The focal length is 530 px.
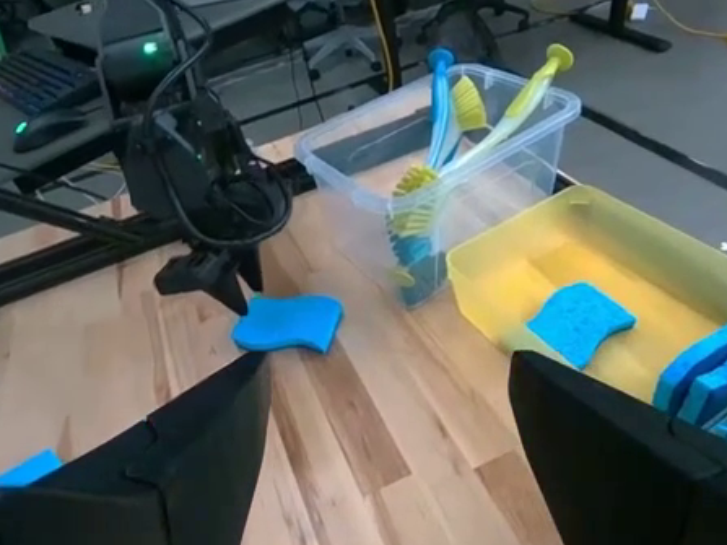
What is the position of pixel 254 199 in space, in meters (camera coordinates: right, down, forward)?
(-0.102, -0.068, 0.491)

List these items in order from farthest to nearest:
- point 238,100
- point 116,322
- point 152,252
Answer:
point 238,100 → point 152,252 → point 116,322

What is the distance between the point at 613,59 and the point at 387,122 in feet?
8.87

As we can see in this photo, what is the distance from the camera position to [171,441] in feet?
0.22

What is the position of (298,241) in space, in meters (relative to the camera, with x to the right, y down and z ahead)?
(-0.084, -0.040, 0.678)

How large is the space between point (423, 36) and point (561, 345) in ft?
10.77

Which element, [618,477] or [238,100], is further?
[238,100]

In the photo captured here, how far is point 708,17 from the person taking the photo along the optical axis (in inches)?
114.93

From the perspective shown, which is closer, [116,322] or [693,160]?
[116,322]

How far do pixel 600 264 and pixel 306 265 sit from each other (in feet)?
1.07

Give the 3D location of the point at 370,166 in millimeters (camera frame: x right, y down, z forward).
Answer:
(9, -153, 767)

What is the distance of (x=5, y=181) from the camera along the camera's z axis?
2.720 feet

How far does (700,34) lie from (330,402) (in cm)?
324.5

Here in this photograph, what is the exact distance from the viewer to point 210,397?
0.266ft

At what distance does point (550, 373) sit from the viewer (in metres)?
0.09

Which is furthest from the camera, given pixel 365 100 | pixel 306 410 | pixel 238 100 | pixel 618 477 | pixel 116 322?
pixel 238 100

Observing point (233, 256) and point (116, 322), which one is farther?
point (116, 322)

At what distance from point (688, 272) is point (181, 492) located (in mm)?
536

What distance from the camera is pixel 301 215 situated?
2.371 feet

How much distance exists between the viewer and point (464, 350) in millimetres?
504

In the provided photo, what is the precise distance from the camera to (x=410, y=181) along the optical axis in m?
0.48

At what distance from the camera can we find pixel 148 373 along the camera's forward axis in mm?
547

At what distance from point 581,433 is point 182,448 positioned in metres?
0.06
